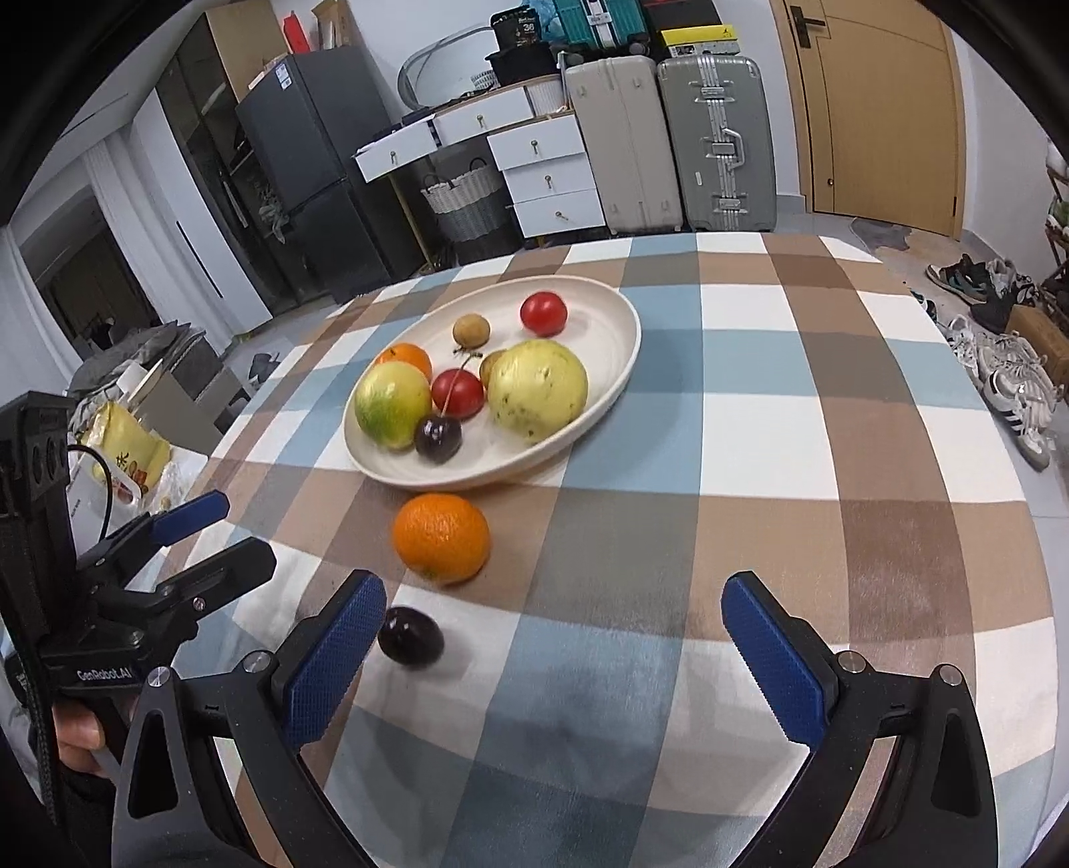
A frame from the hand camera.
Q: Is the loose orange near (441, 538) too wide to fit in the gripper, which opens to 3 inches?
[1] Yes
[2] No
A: 2
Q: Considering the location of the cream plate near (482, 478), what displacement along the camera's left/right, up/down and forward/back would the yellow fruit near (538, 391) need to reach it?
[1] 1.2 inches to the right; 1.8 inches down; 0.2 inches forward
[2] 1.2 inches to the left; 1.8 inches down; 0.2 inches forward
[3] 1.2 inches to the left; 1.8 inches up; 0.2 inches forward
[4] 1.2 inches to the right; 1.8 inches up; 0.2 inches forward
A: 2
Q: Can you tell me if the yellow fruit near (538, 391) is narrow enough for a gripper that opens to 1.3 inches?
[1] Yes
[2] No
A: 2
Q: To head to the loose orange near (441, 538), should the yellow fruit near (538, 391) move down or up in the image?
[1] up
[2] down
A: 2
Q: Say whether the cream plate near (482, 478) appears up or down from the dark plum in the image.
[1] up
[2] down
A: 1
